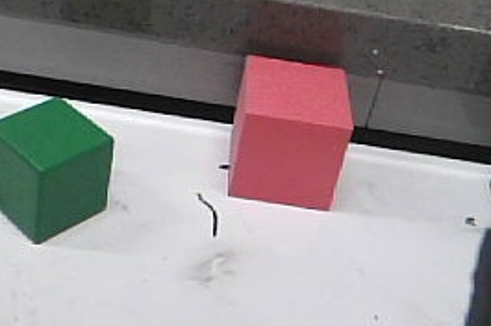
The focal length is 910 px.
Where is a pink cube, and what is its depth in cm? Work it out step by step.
Location: (291, 126)
Opposite edges: (281, 203), (302, 64)
Size in pixels = √((302 − 281)² + (203 − 64)²) = 141 px
True size ≈ 8.1 cm
Depth = focal length × true size ÷ size in pixels = 910 × 8.1 ÷ 141 = 52.3 cm
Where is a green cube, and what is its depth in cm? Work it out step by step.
Location: (49, 158)
Opposite edges: (21, 112), (77, 223)
Size in pixels = √((77 − 21)² + (223 − 112)²) = 124 px
True size ≈ 6.5 cm
Depth = focal length × true size ÷ size in pixels = 910 × 6.5 ÷ 124 = 47.7 cm
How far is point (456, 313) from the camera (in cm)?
46.6
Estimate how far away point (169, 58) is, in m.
0.56
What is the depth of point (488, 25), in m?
0.53
